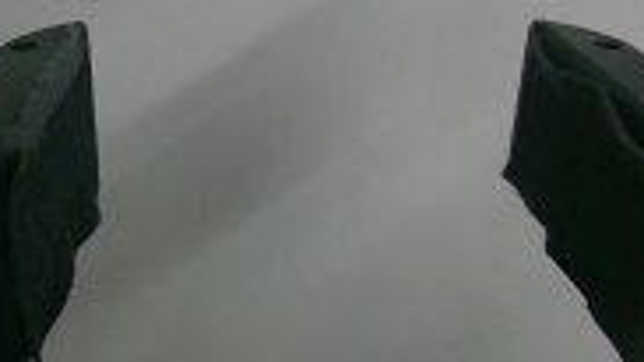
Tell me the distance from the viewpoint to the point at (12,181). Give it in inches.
Roughly 2.9 in from the viewpoint.

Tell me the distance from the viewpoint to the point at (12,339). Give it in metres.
Approximately 0.078 m.

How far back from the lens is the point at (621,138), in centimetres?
Roughly 8.6 cm from the viewpoint.

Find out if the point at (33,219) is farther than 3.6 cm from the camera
yep

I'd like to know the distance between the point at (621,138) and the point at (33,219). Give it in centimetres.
I'd say 6.4 cm.

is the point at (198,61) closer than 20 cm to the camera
yep

